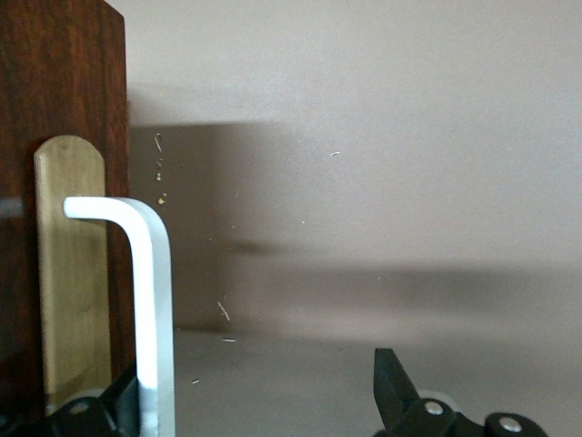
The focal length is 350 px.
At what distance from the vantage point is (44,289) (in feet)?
0.394

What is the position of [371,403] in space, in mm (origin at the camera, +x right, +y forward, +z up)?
(60, 271, -140)

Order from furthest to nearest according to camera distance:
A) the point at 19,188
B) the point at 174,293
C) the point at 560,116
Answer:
the point at 174,293 → the point at 560,116 → the point at 19,188

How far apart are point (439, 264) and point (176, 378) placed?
0.756 ft

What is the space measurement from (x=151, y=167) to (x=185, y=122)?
0.046 meters

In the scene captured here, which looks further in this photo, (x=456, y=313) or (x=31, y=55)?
(x=456, y=313)

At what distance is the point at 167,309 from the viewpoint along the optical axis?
0.405 feet

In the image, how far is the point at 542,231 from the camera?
0.240 meters

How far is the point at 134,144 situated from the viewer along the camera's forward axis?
282 millimetres

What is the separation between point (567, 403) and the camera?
0.248 m

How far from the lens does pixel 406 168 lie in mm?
251

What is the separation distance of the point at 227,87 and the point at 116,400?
0.725 feet

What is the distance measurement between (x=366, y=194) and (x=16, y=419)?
0.719 feet

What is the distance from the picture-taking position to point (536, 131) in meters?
0.236

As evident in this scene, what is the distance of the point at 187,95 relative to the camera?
272 millimetres

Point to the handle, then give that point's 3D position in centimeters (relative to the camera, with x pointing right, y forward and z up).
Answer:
(153,300), at (-4.7, 11.7, -2.6)

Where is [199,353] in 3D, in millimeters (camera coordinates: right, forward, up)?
(-78, 289, -108)
